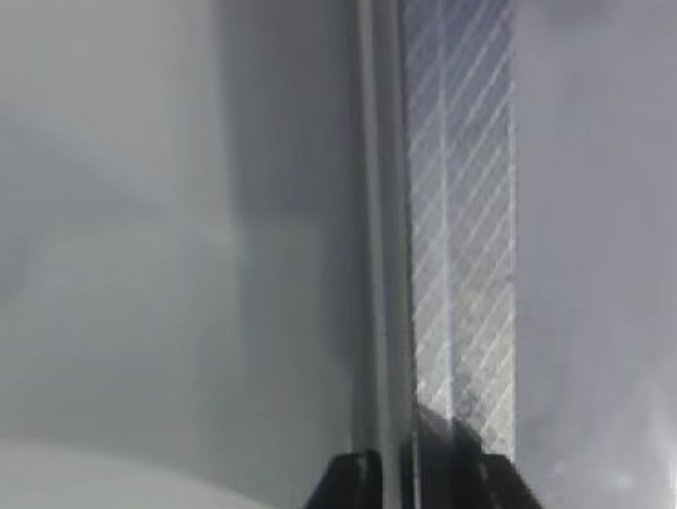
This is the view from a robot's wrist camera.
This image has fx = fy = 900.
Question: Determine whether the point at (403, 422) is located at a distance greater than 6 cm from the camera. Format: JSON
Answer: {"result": true}

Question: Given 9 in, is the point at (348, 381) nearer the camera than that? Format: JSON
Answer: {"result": true}

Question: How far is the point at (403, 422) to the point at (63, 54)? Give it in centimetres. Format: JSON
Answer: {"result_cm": 6.2}

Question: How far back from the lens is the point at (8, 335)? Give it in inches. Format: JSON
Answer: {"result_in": 4.1}

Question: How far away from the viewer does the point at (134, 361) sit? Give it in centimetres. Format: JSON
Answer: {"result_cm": 10.8}

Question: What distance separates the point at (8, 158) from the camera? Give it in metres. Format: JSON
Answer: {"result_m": 0.099}

